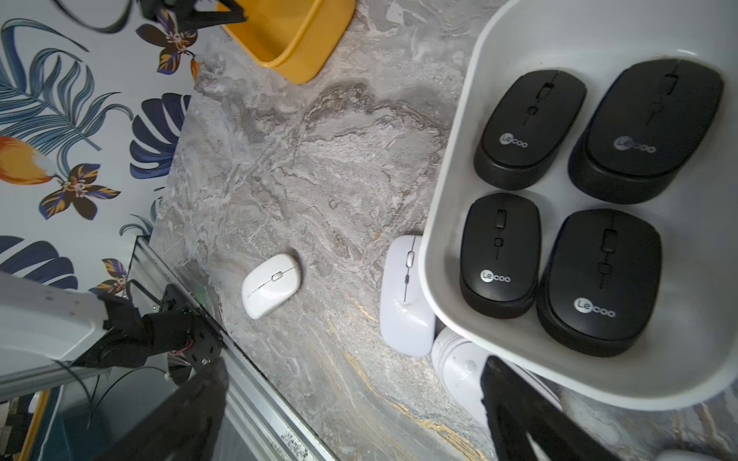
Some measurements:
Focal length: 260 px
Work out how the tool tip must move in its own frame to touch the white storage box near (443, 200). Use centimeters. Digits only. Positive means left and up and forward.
(-6.7, 1.3, 13.1)
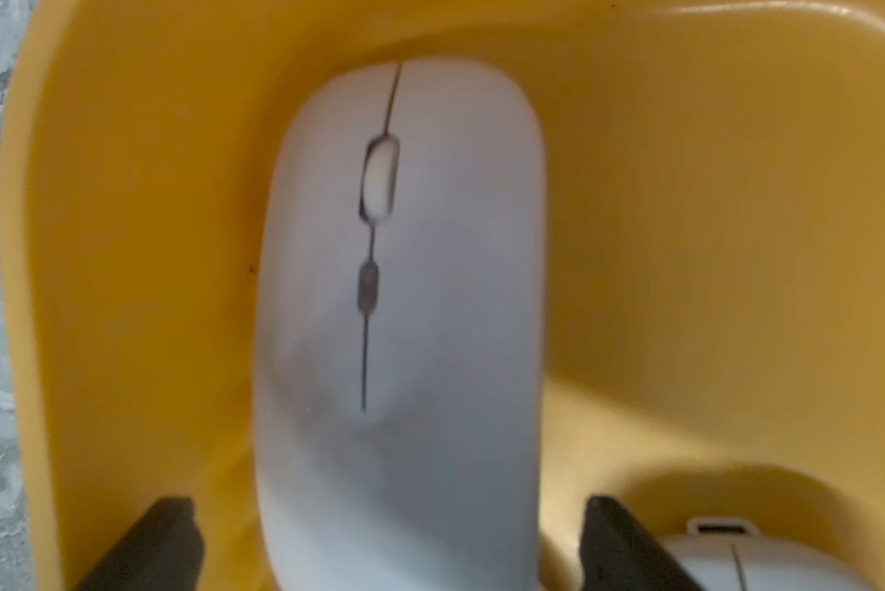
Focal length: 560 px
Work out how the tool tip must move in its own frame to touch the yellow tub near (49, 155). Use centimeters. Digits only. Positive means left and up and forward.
(4.7, 6.0, 1.0)
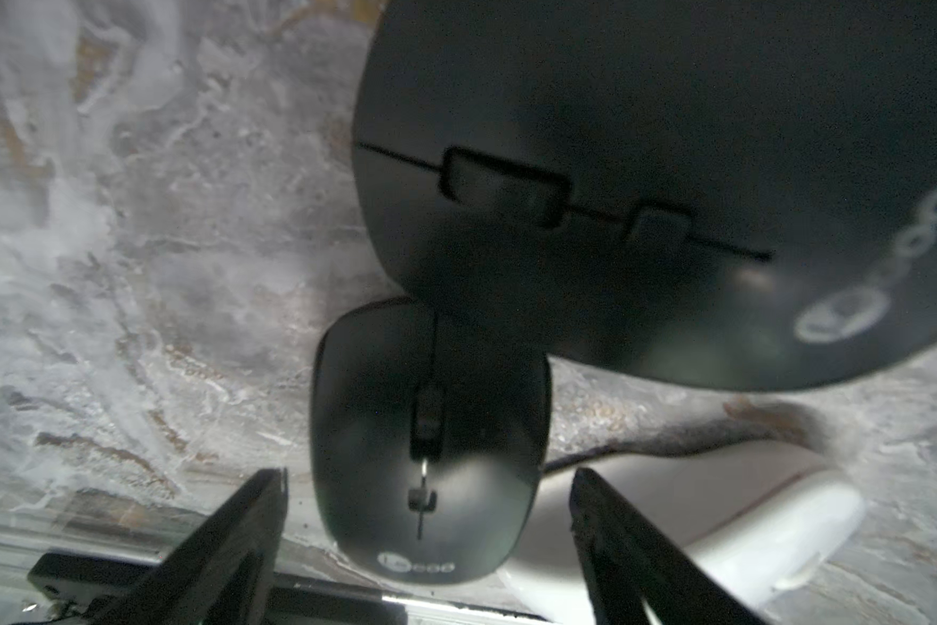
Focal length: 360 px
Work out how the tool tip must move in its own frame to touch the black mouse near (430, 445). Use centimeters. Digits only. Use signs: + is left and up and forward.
(0.0, 2.5, -0.8)
